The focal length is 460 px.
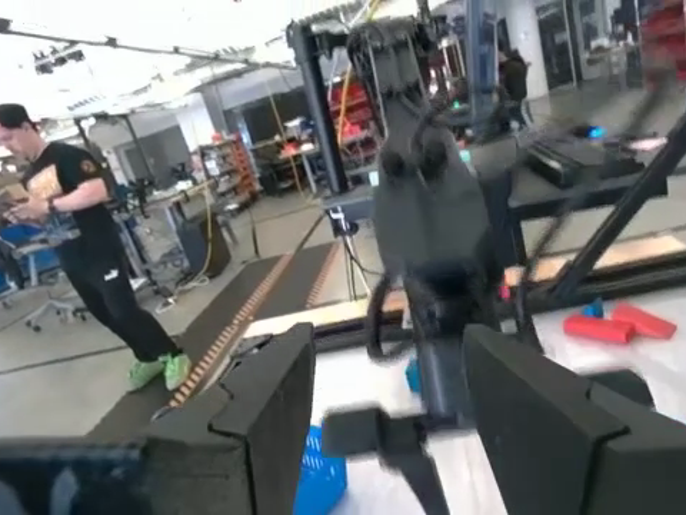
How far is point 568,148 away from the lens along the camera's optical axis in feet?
3.519

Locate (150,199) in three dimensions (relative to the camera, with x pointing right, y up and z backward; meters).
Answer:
(-1.887, 0.566, -4.558)

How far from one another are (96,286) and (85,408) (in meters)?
0.844

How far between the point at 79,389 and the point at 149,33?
10.567 ft

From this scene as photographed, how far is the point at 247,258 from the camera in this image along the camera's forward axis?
474.1cm

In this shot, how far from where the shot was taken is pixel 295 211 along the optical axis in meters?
5.533

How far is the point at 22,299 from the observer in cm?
500.8

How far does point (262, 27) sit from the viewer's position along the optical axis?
4.746 metres

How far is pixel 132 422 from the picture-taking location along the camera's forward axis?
240.7 cm

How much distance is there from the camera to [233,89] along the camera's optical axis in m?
5.068

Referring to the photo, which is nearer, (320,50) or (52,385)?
(320,50)

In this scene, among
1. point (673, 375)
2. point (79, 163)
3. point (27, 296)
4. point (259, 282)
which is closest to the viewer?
point (673, 375)

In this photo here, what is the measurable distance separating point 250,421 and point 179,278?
467.3cm

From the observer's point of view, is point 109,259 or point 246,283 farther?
point 246,283

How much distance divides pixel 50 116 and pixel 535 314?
17.327 ft

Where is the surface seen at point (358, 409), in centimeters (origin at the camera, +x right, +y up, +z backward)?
(0.9, -9.4, -28.3)

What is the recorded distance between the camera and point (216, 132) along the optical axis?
5.100 meters

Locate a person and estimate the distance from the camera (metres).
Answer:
(80, 245), 2.322 metres
